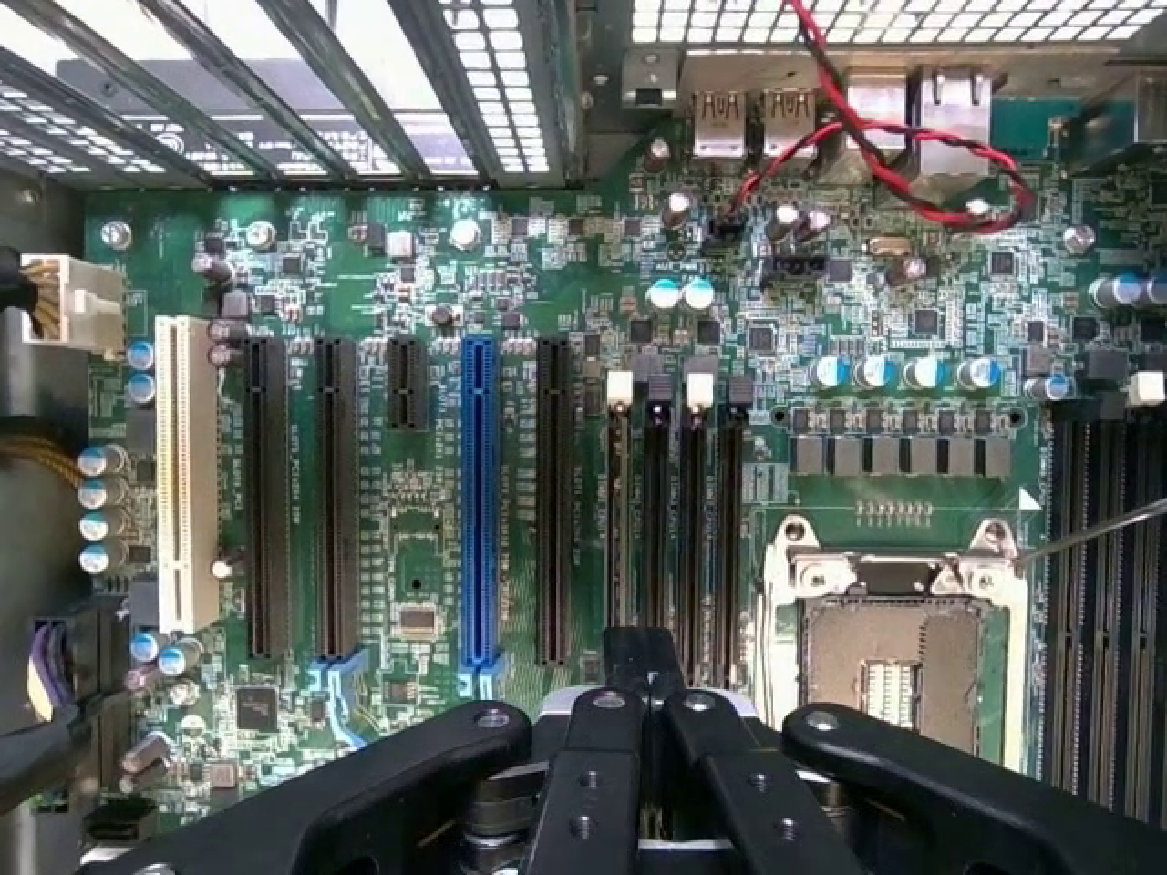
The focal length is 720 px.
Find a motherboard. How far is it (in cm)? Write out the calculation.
Pixel: (440, 436)
Opposite edges: (82, 492), (1050, 434)
Apparent size = sqrt((1050 - 82)^2 + (492 - 434)^2) = 970 px
Physical size: about 27.1 cm
Distance from the camera = focal length * physical size / apparent size = 720 * 27.1 / 970 = 20.1 cm
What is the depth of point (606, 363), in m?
0.202
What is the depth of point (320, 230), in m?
0.203
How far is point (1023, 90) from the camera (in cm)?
17.9
